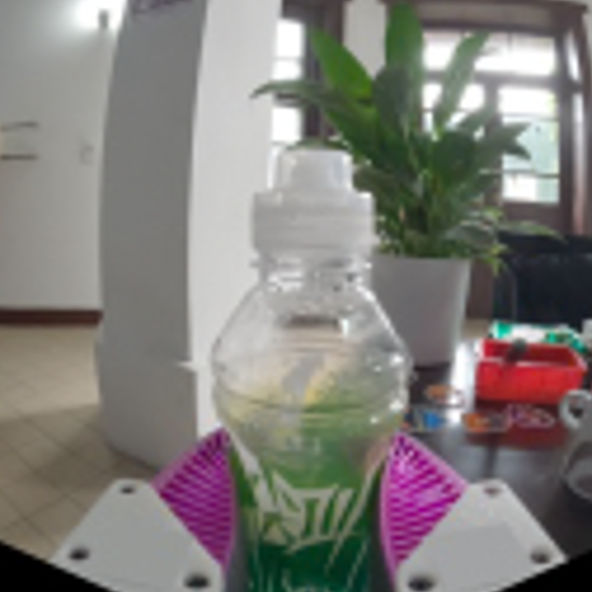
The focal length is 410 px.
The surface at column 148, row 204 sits 1182mm from the camera.
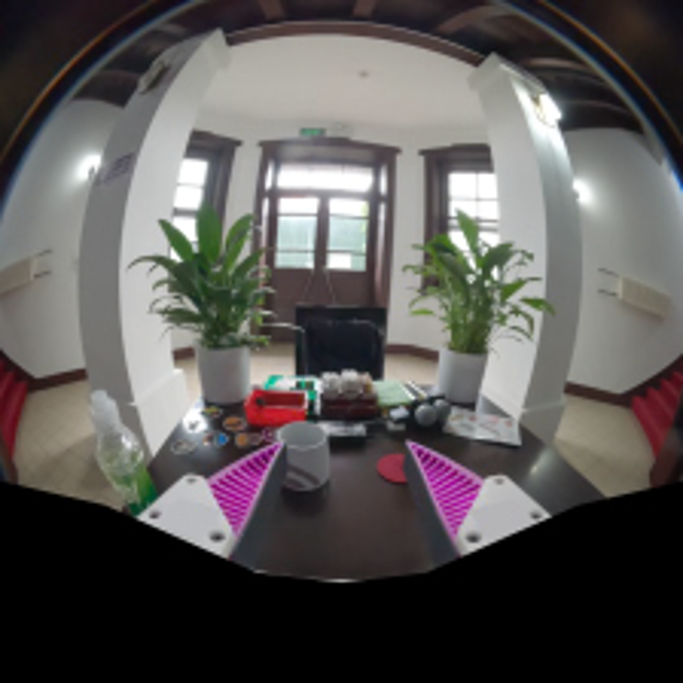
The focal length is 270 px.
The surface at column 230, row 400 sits 669mm from the camera.
